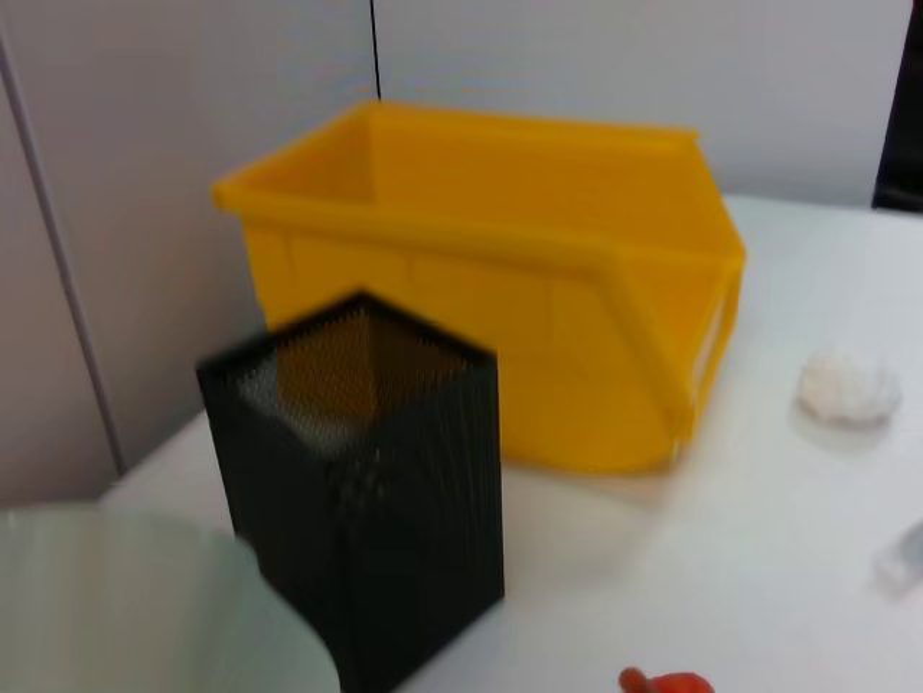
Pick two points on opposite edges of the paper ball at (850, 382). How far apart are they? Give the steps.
Physical span ~ 3.5 cm
Edges: (840, 424), (858, 354)
Apparent span = sqrt((858 - 840)**2 + (424 - 354)**2) = 72 px
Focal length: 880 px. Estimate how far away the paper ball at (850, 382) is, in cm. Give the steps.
Depth = focal length * physical span / apparent span = 880 * 3.5 / 72 = 42.8 cm
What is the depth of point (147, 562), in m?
0.309
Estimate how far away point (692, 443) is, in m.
0.417
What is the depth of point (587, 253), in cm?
32.7
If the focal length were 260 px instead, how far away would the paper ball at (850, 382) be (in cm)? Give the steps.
Depth = focal length * physical span / apparent span = 260 * 3.5 / 72 = 12.6 cm
